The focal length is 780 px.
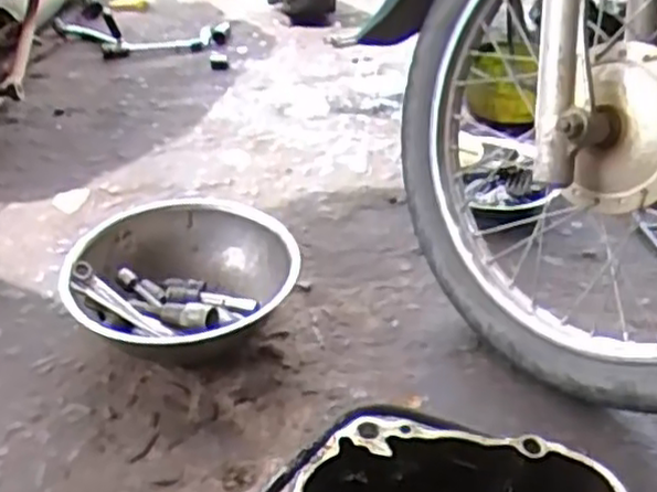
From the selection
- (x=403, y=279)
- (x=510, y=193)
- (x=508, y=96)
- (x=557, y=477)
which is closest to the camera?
(x=557, y=477)

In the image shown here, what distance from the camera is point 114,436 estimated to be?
786 millimetres

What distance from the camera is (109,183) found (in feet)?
3.876

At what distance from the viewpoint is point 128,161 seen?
1.239 m

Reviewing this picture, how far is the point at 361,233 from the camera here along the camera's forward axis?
1095mm

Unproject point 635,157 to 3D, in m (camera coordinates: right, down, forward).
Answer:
(0.286, -0.083, 0.728)

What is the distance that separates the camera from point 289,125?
1.322 meters

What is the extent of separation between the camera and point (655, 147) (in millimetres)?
711

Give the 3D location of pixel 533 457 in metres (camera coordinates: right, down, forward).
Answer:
(0.111, 0.114, 0.420)

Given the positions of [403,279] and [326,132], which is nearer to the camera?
[403,279]

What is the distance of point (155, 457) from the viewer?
765 mm

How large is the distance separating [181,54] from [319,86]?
1.141 feet

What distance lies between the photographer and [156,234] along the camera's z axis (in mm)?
971

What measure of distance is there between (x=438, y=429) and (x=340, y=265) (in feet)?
1.958

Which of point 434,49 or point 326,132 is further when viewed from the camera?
point 326,132

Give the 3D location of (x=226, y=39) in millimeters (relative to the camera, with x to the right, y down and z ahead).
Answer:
(-217, -441, 1651)

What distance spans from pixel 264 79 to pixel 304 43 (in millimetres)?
201

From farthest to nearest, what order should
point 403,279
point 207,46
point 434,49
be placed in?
1. point 207,46
2. point 403,279
3. point 434,49

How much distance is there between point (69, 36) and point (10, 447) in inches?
44.37

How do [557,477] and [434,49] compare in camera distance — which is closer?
[557,477]

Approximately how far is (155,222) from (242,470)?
1.156 feet

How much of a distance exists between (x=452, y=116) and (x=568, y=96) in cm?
21.3

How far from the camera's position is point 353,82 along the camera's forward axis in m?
1.525
